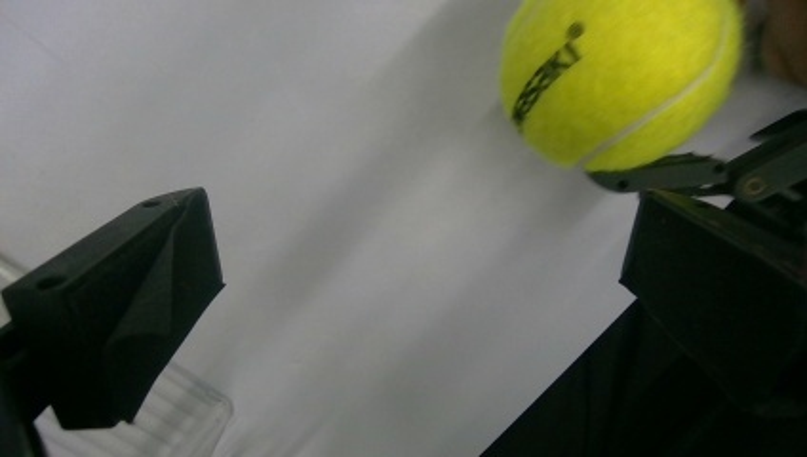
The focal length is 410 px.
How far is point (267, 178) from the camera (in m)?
0.19
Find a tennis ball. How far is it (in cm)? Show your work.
Location: (621, 79)
Edges: (501, 86), (729, 86)
Apparent span = 729 - 501 = 228 px
True span ~ 6.5 cm
Depth = focal length * true span / apparent span = 410 * 6.5 / 228 = 11.7 cm
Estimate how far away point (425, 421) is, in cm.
22.0
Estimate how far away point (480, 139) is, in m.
0.20
